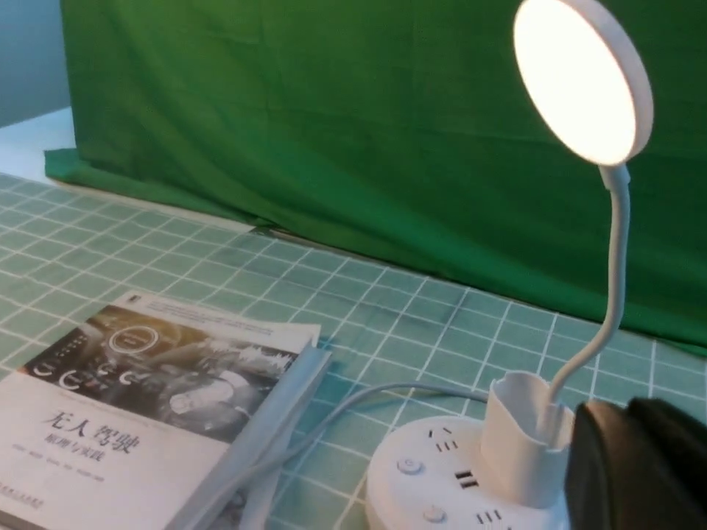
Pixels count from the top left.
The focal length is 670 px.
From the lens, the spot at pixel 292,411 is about 0.509 metres away.
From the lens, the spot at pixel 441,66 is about 0.655 metres away.
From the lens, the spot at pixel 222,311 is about 0.656 metres away.
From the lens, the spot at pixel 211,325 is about 0.570 metres away.
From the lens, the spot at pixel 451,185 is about 0.700 metres away.
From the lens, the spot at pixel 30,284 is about 0.677 metres away.
